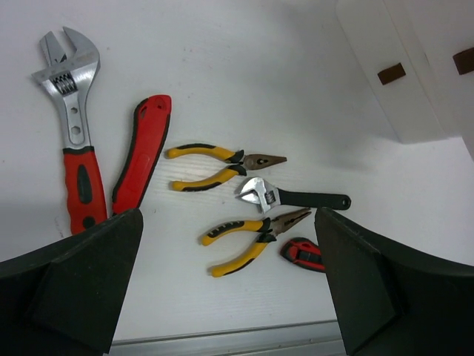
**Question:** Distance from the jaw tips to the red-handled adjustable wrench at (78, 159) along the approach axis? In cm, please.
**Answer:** 12.1 centimeters

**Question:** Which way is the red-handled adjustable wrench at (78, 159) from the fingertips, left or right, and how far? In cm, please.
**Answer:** Left 15.8 centimeters

